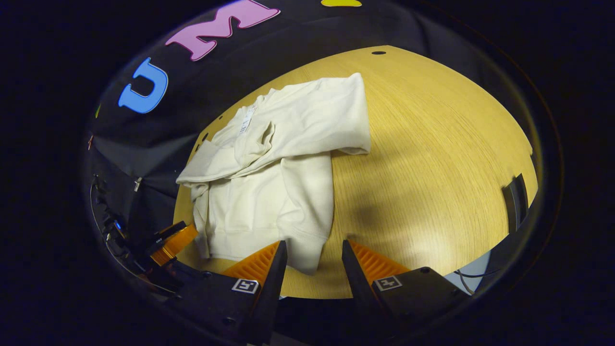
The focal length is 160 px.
As the crow flies, the surface at [430, 127] to the surface at [265, 120] is 0.350m.
A straight line from the surface at [274, 139] to the surface at [258, 91] would be 0.444m long.
The camera's distance to the surface at [265, 120] comes out to 0.350m.
